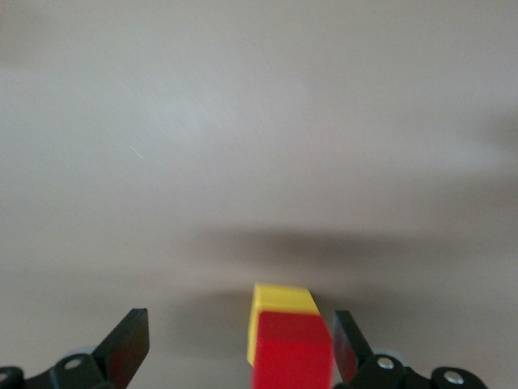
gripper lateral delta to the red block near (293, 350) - 0.03 meters to the right
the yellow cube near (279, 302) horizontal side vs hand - Right
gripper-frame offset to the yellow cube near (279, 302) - 0.02 meters to the right, 0.03 meters down, 0.08 meters forward
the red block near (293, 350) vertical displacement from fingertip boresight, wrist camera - 0.03 meters down
